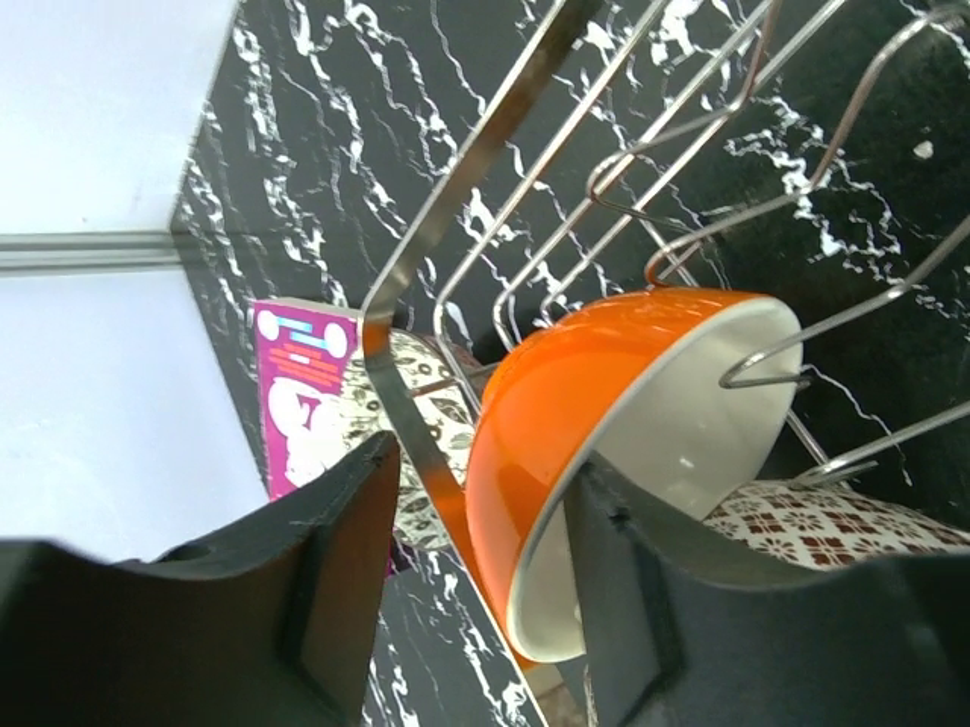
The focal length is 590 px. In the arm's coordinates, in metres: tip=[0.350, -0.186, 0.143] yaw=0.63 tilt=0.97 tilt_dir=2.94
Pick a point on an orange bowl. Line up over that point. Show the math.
Orange bowl: pixel (617, 382)
Where the gripper would land: (479, 445)
Offset right in the image ≈ 0.034 m
Offset up in the image ≈ 0.021 m
Image right, in the arm's axes = (cos(yaw), sin(yaw)) = (cos(0.63), sin(0.63)) = (0.808, 0.589)
Image up, in the arm's axes = (-sin(yaw), cos(yaw)) = (-0.589, 0.808)
Move = offset right * image right + offset up * image up = 0.034 * (0.808, 0.589) + 0.021 * (-0.589, 0.808) = (0.015, 0.037) m
New position = tip + move = (0.350, -0.186) + (0.015, 0.037) = (0.365, -0.149) m
Length of the move = sqrt(0.015^2 + 0.037^2) = 0.040 m
Lined up already (within 0.02 m)? 0.040 >= 0.02, so no
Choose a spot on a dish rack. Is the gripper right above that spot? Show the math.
Dish rack: pixel (432, 226)
Where the gripper would land: (479, 445)
Offset right in the image ≈ -0.045 m
Offset up in the image ≈ 0.055 m
Image right, in the arm's axes = (cos(yaw), sin(yaw)) = (cos(0.63), sin(0.63)) = (0.808, 0.589)
Image up, in the arm's axes = (-sin(yaw), cos(yaw)) = (-0.589, 0.808)
Move = offset right * image right + offset up * image up = -0.045 * (0.808, 0.589) + 0.055 * (-0.589, 0.808) = (-0.069, 0.018) m
New position = tip + move = (0.350, -0.186) + (-0.069, 0.018) = (0.281, -0.168) m
Length of the move = sqrt((-0.069)^2 + 0.018^2) = 0.071 m
Lined up (within 0.02 m)? 0.071 >= 0.02, so no
